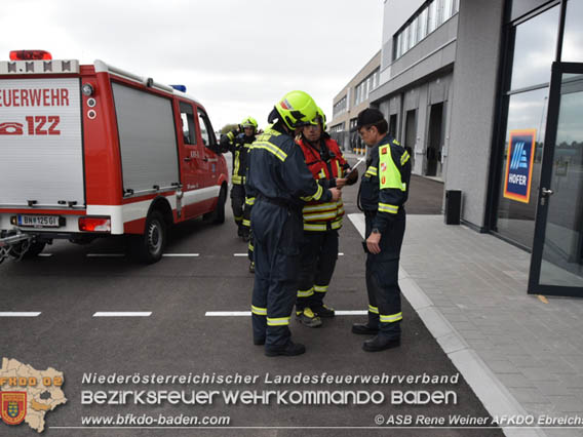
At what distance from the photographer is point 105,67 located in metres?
5.42

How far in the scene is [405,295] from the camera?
518cm

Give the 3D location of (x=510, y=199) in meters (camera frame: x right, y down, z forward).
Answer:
(3.84, -0.33, 7.73)

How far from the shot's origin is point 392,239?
3743 mm

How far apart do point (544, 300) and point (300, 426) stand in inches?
137

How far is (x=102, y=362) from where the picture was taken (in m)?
3.65

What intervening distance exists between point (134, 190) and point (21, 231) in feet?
4.91

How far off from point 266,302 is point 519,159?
5664 millimetres

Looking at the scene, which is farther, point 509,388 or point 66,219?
point 66,219

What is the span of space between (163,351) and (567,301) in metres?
4.31

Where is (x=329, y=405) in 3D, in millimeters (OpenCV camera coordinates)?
(265, 1285, 3060)

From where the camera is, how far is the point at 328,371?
3.50 metres

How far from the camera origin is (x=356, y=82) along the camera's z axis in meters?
56.8

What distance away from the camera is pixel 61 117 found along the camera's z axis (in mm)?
5550

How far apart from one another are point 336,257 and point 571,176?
3134 millimetres

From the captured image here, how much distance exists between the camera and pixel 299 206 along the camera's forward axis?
12.4 feet

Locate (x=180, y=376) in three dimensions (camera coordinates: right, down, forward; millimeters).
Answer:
(-845, 1205, 3421)

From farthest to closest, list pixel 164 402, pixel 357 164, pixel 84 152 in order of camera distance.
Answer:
pixel 84 152 → pixel 357 164 → pixel 164 402

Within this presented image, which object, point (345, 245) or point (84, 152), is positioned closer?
point (84, 152)

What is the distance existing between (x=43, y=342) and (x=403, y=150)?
3.58m

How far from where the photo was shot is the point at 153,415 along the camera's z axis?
297 cm

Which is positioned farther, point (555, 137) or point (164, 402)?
point (555, 137)

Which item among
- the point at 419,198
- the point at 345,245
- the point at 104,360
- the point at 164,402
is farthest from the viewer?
the point at 419,198
